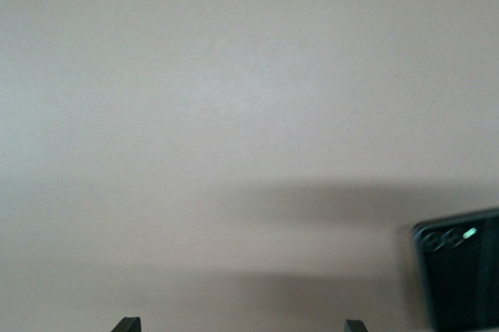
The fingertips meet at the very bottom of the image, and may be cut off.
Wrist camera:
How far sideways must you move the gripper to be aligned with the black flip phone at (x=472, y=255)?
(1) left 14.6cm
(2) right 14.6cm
(2)

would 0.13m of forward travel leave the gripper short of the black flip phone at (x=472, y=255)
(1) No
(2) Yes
(1)

